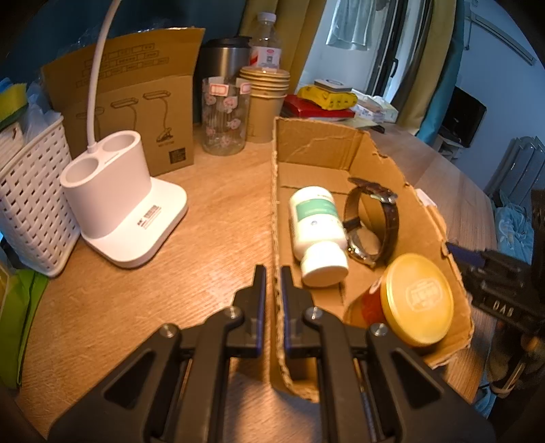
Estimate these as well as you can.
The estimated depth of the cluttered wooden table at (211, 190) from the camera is 0.23 metres.
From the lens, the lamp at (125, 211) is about 0.16 metres away.
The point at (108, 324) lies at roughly 0.11 metres from the camera.
